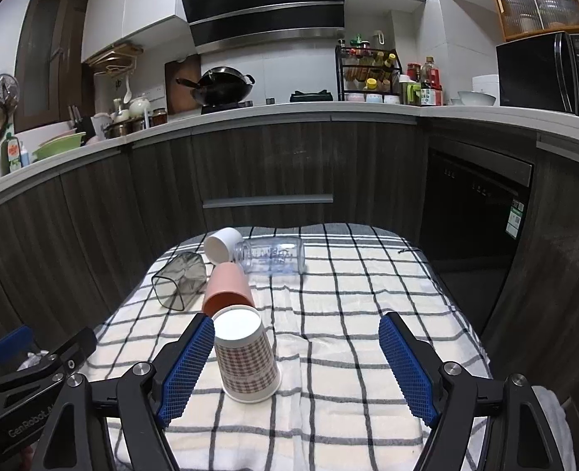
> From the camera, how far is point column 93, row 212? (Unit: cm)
Depth: 84.8 centimeters.
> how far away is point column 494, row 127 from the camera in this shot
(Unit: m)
I'd estimate 0.446 meters.
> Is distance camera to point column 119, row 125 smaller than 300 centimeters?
Yes
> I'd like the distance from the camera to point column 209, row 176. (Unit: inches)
About 42.7 inches from the camera.
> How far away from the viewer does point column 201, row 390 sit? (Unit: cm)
Depth: 24.9 centimeters.
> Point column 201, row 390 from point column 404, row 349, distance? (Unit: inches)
Estimated: 10.3 inches.
